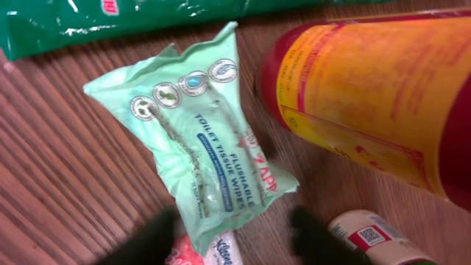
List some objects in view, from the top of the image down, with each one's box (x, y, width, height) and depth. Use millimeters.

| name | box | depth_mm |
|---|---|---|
| green plastic packet | [0, 0, 391, 60] | 113 |
| red and yellow bottle | [257, 12, 214, 198] | 67 |
| light green wipes packet | [84, 22, 215, 233] | 120 |
| beige cylindrical container | [328, 210, 108, 55] | 182 |

